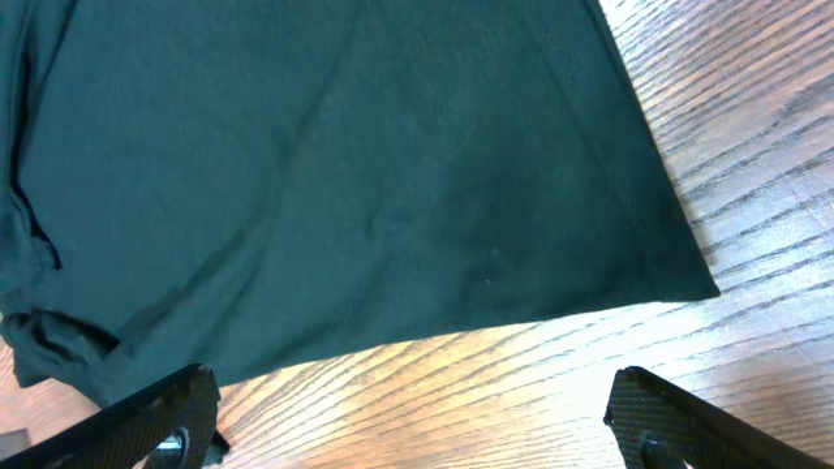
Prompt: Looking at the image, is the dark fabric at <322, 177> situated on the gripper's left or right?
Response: I'd say left.

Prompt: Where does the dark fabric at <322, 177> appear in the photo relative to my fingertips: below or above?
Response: In the photo, the dark fabric at <322, 177> is above the fingertips.

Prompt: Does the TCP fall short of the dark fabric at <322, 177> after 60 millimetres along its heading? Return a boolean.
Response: true

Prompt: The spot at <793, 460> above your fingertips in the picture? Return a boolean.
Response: False.

